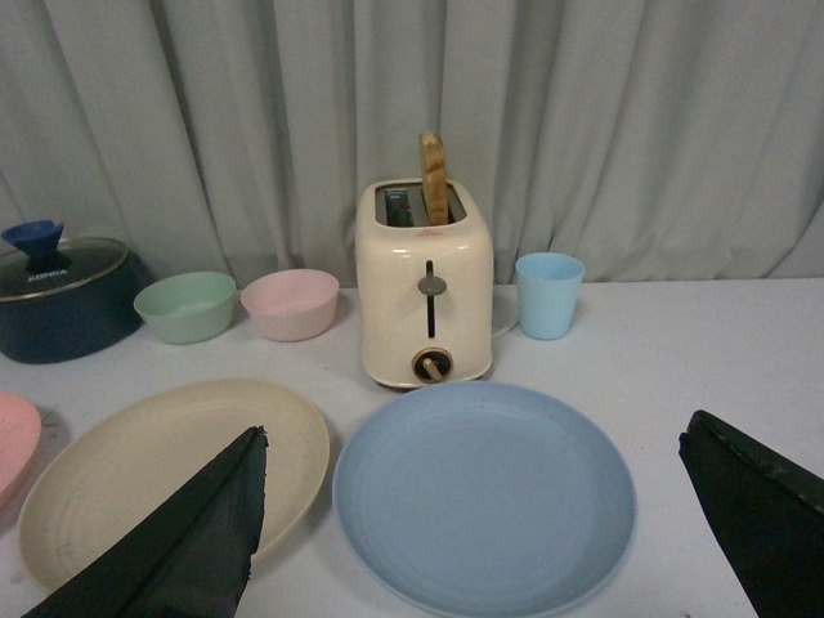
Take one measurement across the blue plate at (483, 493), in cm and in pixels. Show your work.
True size ~ 21.9 cm
Opposite edges: (335, 499), (636, 499)
Size in pixels = 636 - 335 = 301 px
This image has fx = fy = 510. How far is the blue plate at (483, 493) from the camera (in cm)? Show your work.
Depth = focal length * true size / size in pixels = 510 * 21.9 / 301 = 37.1 cm
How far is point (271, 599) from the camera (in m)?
0.342
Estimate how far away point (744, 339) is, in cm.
59.5
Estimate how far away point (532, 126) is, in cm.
60.3
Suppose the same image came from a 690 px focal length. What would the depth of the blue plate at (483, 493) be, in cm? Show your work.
Depth = focal length * true size / size in pixels = 690 * 21.9 / 301 = 50.2 cm
